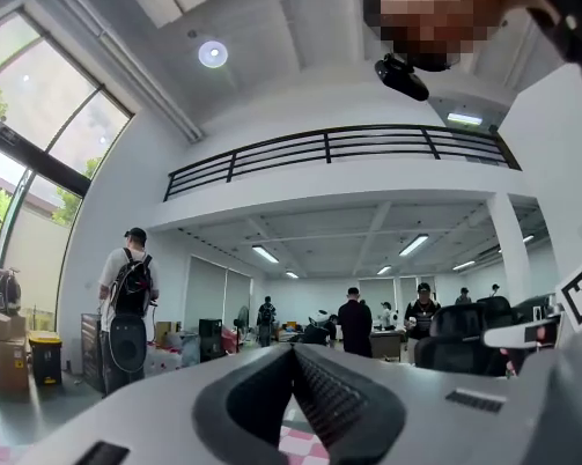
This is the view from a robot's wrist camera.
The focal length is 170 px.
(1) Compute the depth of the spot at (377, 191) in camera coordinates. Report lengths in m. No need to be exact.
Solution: Maybe 1.79 metres.
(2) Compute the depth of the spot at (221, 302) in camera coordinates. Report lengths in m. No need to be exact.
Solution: Maybe 4.62 metres.
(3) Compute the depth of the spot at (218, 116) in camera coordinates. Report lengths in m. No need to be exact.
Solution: Maybe 3.56 metres.
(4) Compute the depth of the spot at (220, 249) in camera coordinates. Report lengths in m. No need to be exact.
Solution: Maybe 4.66 metres.
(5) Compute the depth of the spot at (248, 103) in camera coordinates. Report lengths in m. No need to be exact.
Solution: Maybe 3.44 metres.
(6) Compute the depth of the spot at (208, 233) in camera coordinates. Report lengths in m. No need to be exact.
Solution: Maybe 3.60 metres.
